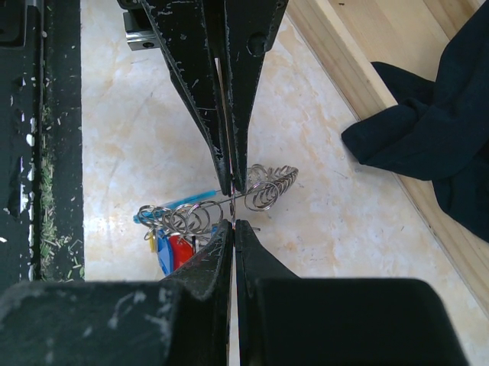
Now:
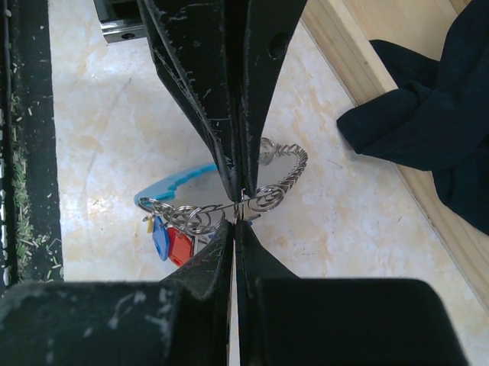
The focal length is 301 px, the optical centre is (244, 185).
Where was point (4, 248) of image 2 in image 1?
[30, 247]
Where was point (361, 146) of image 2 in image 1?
[365, 158]
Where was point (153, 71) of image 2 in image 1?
[171, 83]
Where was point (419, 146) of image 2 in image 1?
[419, 157]
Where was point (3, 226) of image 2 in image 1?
[31, 225]
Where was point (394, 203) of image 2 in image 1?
[397, 213]
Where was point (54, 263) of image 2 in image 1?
[75, 263]
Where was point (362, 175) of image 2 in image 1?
[366, 186]
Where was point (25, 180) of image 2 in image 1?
[51, 184]
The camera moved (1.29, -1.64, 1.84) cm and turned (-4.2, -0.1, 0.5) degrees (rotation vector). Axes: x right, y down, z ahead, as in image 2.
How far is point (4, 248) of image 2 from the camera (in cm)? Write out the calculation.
Match in image 1: (30, 247)
Lens distortion: small
Corrected for the turn = (30, 247) rotated by (4.2, 0.1, -0.5) degrees = (34, 226)
Parallax in x = 34 − 4 = 30 px
Pixels from centre = 34 − 244 = -210 px
Depth = (focal length × move right − pixels from centre × move ahead) ÷ parallax = (301 × 1.29 − (-210) × 1.84) ÷ 30 = (388.29 − (-386.4)) ÷ 30 = 774.69 ÷ 30 = 25.8 cm
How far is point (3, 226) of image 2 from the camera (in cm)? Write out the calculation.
Match in image 1: (31, 225)
Lens distortion: small
Corrected for the turn = (31, 225) rotated by (4.2, 0.1, -0.5) degrees = (34, 205)
Parallax in x = 34 − 3 = 31 px
Pixels from centre = 34 − 244 = -210 px
Depth = (focal length × move right − pixels from centre × move ahead) ÷ parallax = (301 × 1.29 − (-210) × 1.84) ÷ 31 = (388.29 − (-386.4)) ÷ 31 = 774.69 ÷ 31 = 25.0 cm
